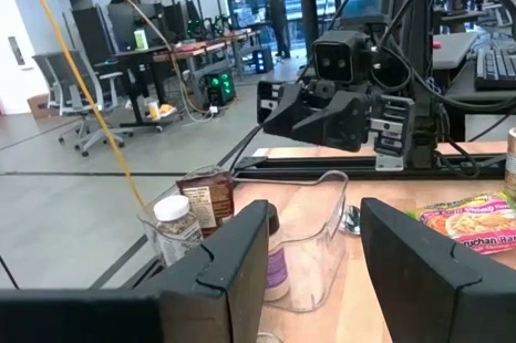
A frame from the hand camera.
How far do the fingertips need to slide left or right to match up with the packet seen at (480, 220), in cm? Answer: 24.5 centimetres right
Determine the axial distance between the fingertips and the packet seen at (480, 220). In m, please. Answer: 0.296 metres
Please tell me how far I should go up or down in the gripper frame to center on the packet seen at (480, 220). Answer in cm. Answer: 18.5 centimetres down
